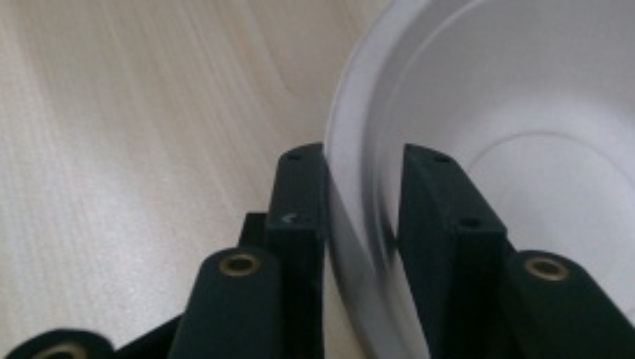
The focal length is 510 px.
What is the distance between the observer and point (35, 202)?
5.65 inches

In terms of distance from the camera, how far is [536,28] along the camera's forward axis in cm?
13.9

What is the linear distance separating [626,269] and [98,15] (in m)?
0.176

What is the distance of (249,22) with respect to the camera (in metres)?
0.164

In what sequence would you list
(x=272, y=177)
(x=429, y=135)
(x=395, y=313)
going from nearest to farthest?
(x=395, y=313) < (x=429, y=135) < (x=272, y=177)

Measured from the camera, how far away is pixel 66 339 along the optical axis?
5.9cm

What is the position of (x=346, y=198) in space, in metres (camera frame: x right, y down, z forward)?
(0.005, 0.003, 0.085)

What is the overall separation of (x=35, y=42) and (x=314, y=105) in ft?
0.306

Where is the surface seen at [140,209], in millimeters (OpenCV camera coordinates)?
(-51, 8, 144)

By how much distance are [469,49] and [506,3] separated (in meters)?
0.015

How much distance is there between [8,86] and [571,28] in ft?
0.557

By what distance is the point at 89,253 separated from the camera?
14.0 cm

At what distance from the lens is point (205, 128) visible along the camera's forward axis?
5.98 inches

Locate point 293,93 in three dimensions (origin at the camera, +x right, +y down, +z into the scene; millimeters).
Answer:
(-8, -27, 156)

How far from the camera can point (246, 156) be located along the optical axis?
149 millimetres

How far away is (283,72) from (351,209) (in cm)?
8.4

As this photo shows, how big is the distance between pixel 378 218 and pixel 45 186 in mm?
106

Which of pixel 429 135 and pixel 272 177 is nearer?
pixel 429 135

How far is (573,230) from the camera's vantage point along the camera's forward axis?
0.473 feet

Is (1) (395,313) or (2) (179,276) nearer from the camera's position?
(1) (395,313)

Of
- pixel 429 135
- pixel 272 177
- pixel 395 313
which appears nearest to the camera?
pixel 395 313

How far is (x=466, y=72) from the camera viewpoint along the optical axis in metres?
0.139
